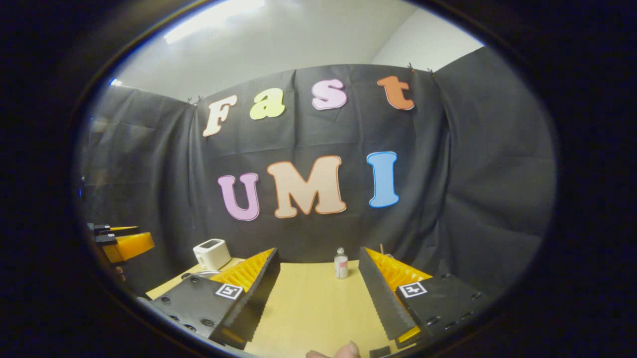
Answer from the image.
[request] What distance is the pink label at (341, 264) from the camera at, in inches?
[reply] around 24 in
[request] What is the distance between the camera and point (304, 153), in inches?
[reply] around 31 in
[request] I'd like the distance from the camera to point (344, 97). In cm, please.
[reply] around 76 cm
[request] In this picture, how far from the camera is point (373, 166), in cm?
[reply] around 75 cm
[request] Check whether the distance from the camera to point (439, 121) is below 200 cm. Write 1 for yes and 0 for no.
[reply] 1
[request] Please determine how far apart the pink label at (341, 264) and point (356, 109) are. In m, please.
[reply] around 0.86 m
